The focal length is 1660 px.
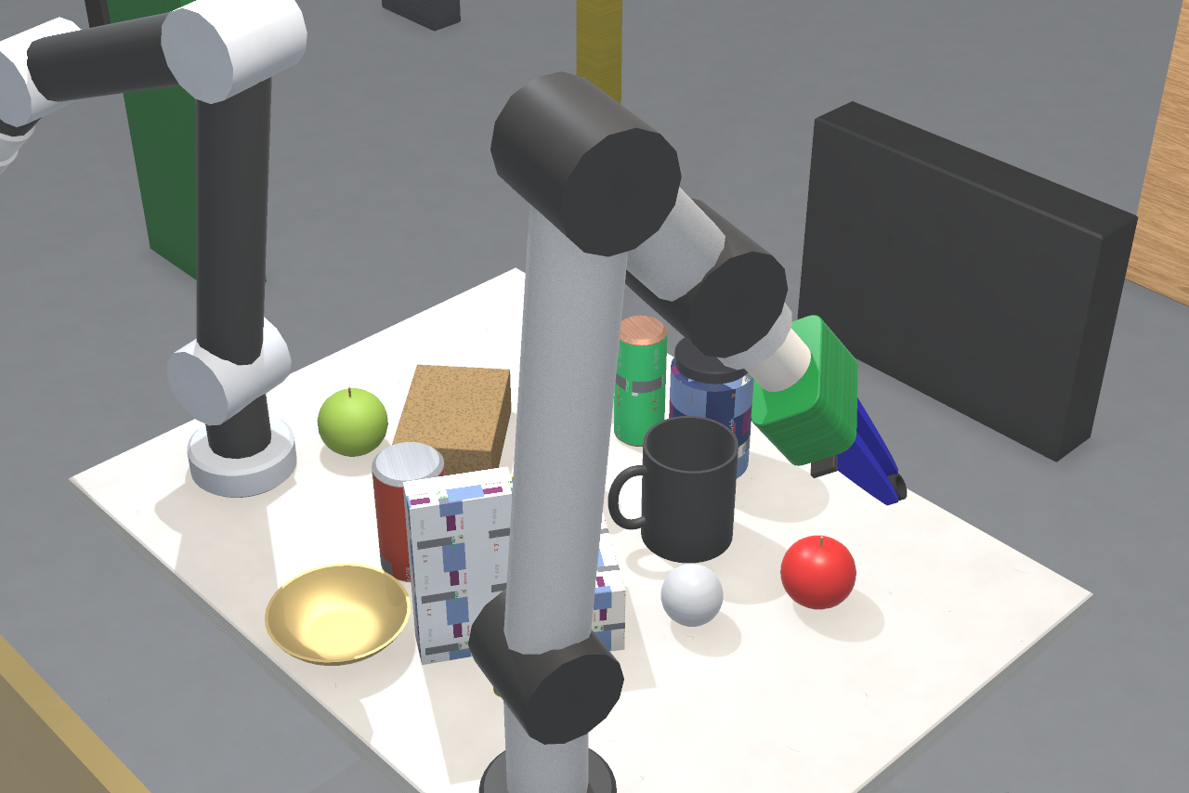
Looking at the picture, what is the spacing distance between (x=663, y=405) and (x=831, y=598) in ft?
1.031

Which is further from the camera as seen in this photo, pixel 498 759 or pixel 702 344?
pixel 498 759

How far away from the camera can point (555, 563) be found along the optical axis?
1148mm

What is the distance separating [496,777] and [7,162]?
0.861m

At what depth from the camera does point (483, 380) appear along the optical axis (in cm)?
174.1

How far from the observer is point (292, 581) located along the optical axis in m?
1.523

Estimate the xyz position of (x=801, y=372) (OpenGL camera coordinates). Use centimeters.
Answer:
(15.2, 1.7, -122.7)

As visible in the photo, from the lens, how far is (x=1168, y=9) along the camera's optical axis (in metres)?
4.287

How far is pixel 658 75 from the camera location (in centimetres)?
395.0

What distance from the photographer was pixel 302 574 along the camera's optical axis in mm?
1530

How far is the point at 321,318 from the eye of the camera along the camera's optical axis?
3077 mm

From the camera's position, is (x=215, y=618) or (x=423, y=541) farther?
(x=215, y=618)

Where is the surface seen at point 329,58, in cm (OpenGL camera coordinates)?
(-64.2, 82.0, -402.9)

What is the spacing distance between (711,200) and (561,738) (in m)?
2.338

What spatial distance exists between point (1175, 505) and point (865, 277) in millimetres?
635

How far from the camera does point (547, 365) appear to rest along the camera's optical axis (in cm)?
106.5
